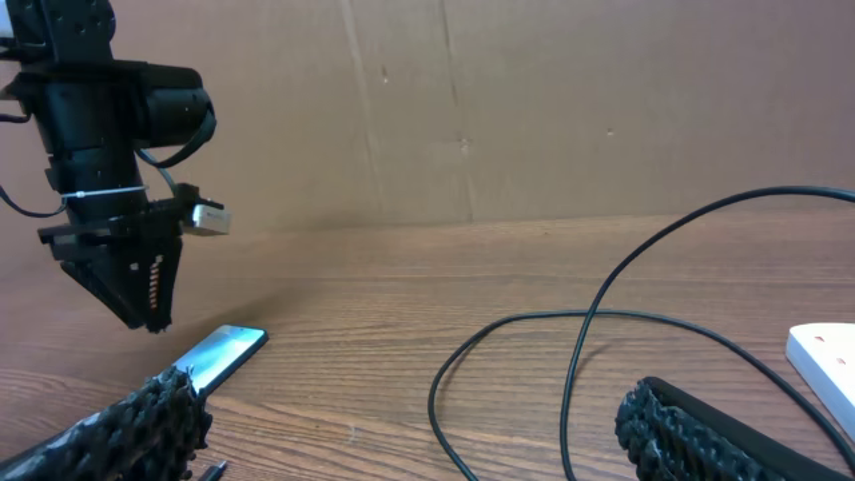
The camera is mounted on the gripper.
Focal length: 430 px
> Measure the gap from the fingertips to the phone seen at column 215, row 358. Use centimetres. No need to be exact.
The Euclidean distance from the gripper fingertips to the phone seen at column 215, row 358 is 41 cm.
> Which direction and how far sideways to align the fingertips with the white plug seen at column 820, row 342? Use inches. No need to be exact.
To line the gripper up with the white plug seen at column 820, row 342, it needs to move 11 in to the right.
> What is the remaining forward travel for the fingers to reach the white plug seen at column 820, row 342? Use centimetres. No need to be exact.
Moving straight along its axis, the tool tip reaches the level of the white plug seen at column 820, row 342 after 17 cm.
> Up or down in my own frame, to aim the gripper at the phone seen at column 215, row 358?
To aim directly at the phone seen at column 215, row 358, the end effector must shift, in its own frame, down.
